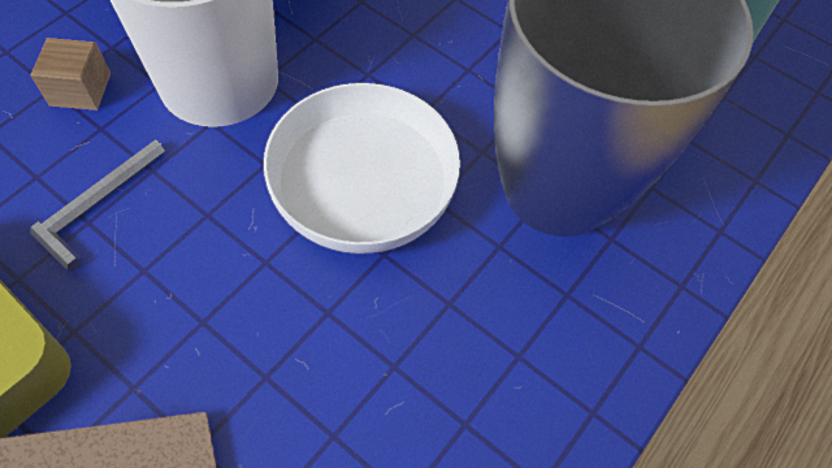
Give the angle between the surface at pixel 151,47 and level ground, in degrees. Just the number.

86

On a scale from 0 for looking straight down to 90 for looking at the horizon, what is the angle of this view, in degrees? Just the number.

29

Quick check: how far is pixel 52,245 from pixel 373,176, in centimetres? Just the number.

15

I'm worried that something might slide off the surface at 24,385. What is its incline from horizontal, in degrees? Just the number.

89

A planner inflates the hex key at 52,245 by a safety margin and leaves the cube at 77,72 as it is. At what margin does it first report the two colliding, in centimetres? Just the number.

4

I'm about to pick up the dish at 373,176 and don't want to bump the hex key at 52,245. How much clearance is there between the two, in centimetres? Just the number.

6

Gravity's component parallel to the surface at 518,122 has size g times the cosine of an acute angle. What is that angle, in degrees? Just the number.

4

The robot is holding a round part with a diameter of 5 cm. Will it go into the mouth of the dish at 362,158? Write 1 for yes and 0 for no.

1

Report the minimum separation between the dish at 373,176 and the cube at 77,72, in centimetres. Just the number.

10

